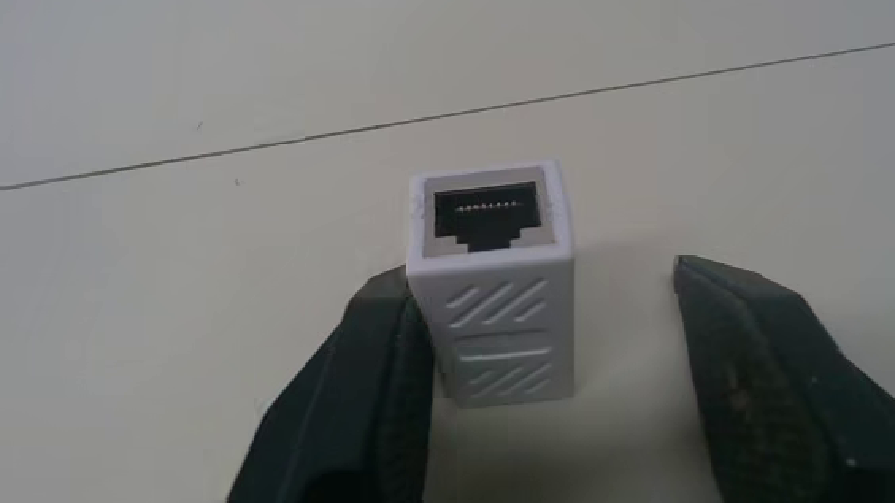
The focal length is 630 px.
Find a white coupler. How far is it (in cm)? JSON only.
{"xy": [487, 284], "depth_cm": 7.8}
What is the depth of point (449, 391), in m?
0.092
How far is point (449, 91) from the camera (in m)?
0.139
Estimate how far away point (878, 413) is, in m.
0.062
